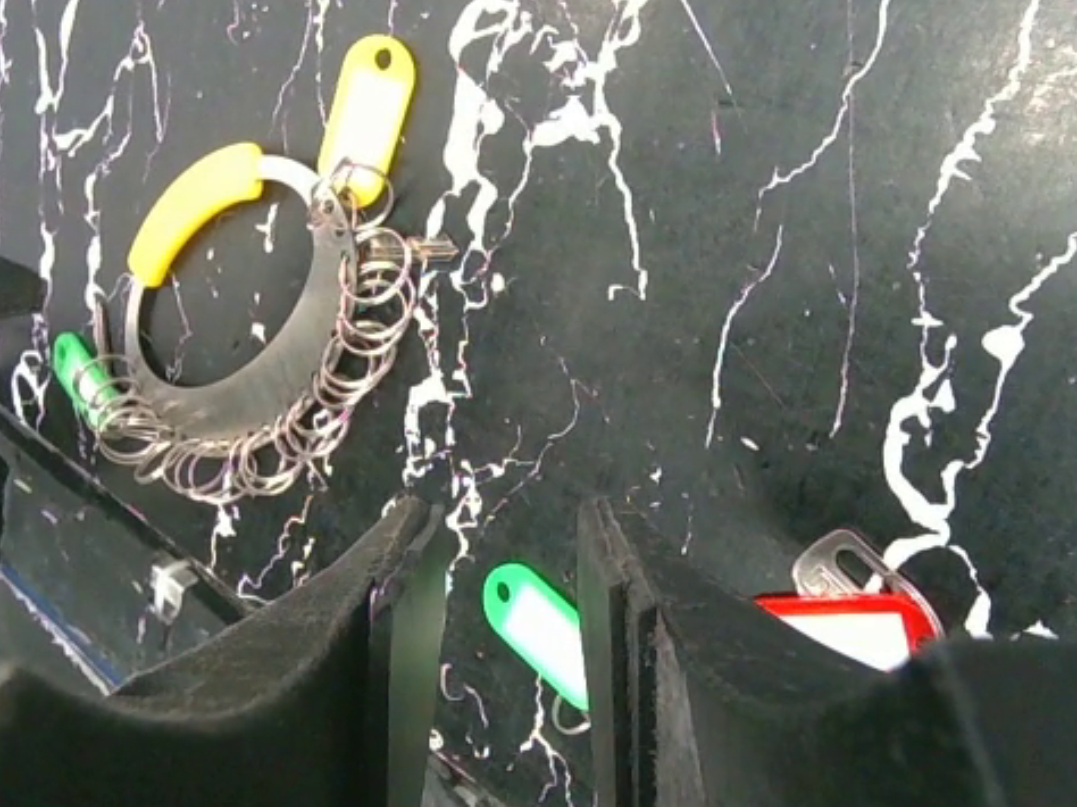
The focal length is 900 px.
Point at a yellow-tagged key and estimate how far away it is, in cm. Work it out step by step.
Position in the image: (376, 85)
Edge pixels: (349, 184), (388, 37)
Apparent size = sqrt((388 - 349)**2 + (184 - 37)**2) = 152 px
Actual size ~ 4.2 cm
Distance = focal length * actual size / apparent size = 900 * 4.2 / 152 = 24.9 cm
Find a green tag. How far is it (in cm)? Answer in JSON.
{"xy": [526, 612], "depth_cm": 24.3}
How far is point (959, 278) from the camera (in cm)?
17.8
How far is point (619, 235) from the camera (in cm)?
21.8
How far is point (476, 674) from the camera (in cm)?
26.2
